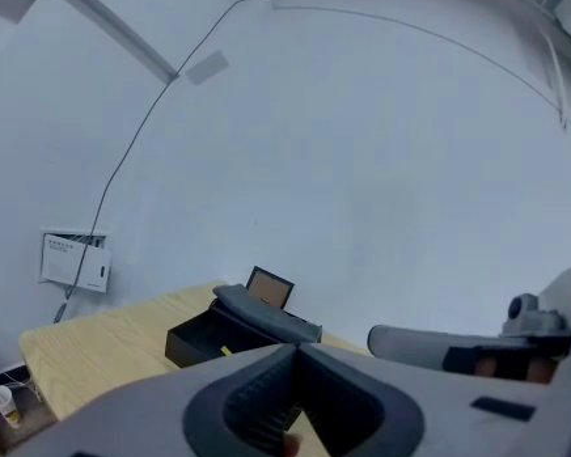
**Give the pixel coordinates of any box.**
(199,339)

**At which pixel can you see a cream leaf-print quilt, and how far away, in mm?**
I don't see any cream leaf-print quilt in this image.

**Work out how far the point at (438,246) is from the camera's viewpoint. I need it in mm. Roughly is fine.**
548 millimetres.

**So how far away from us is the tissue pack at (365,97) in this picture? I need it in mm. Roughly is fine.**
I can't see the tissue pack here.

